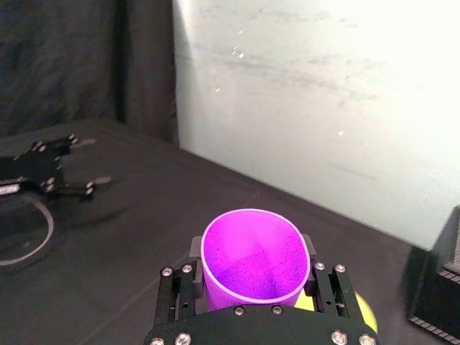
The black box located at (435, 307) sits 28.2 cm from the camera.
